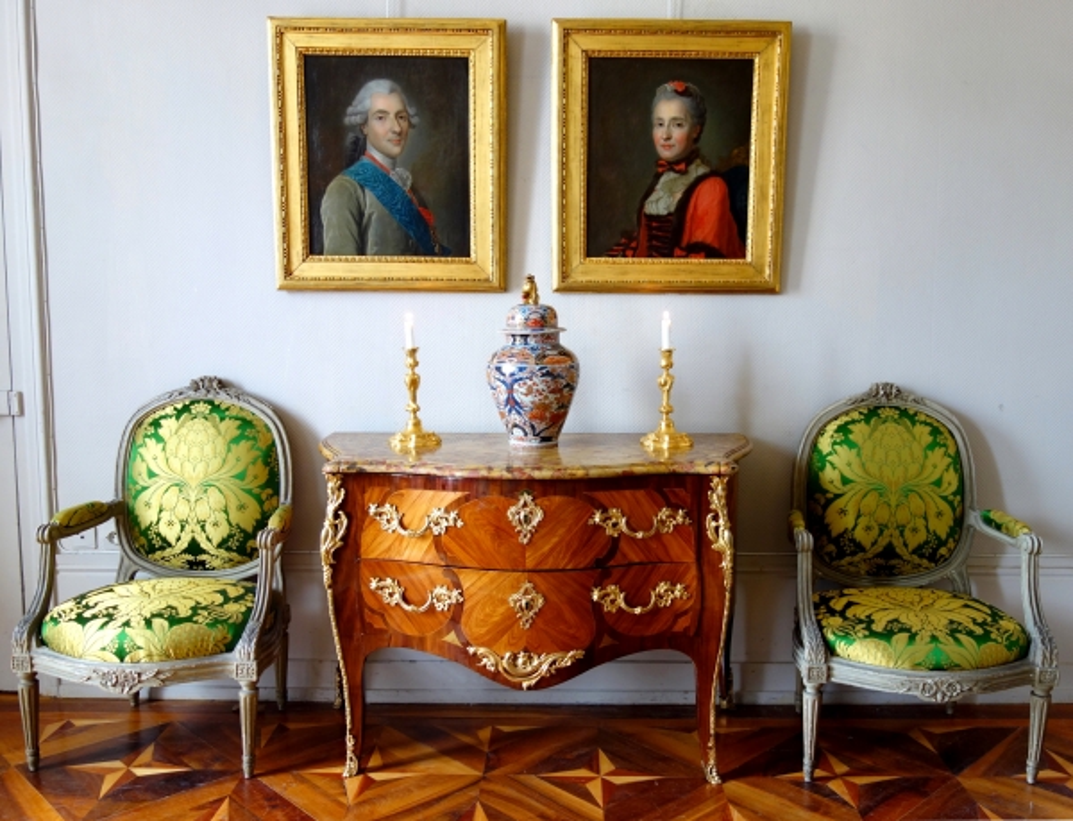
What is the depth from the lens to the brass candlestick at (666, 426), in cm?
232.8
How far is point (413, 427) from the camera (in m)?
2.340
